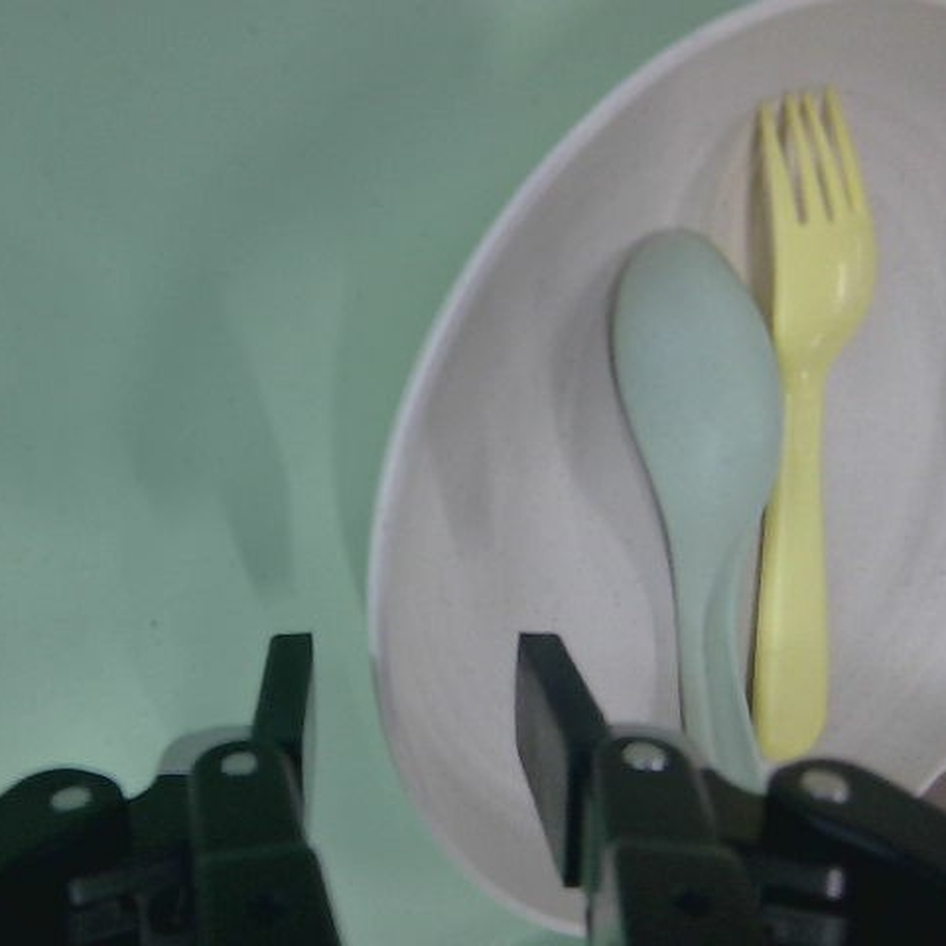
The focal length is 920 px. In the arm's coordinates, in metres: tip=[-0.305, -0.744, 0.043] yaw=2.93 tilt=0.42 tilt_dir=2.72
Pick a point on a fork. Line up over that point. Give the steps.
Fork: pixel (812, 182)
Spot straight below the gripper: (390, 663)
Gap right in the image ≈ 0.088 m
Gap up in the image ≈ 0.083 m
Image right, in the arm's axes = (cos(yaw), sin(yaw)) = (cos(2.93), sin(2.93)) = (-0.978, 0.210)
Image up, in the arm's axes = (-sin(yaw), cos(yaw)) = (-0.210, -0.978)
Move = gap right · image right + gap up · image up = 0.088 · (-0.978, 0.210) + 0.083 · (-0.210, -0.978) = (-0.103, -0.063) m
New position = tip + move = (-0.305, -0.744) + (-0.103, -0.063) = (-0.408, -0.807) m
Distance to move = √((-0.103)² + (-0.063)²) = 0.121 m
Lined up already (within 0.02 m)? 0.121 ≥ 0.02, so no
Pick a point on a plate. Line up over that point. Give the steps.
Plate: pixel (519, 523)
Spot straight below the gripper: (390, 663)
Gap right in the image ≈ 0.035 m
Gap up in the image ≈ 0.018 m
Image right, in the arm's axes = (cos(yaw), sin(yaw)) = (cos(2.93), sin(2.93)) = (-0.978, 0.210)
Image up, in the arm's axes = (-sin(yaw), cos(yaw)) = (-0.210, -0.978)
Move = gap right · image right + gap up · image up = 0.035 · (-0.978, 0.210) + 0.018 · (-0.210, -0.978) = (-0.038, -0.010) m
New position = tip + move = (-0.305, -0.744) + (-0.038, -0.010) = (-0.343, -0.754) m
Distance to move = √((-0.038)² + (-0.010)²) = 0.039 m
Lined up already (within 0.02 m)? 0.039 ≥ 0.02, so no
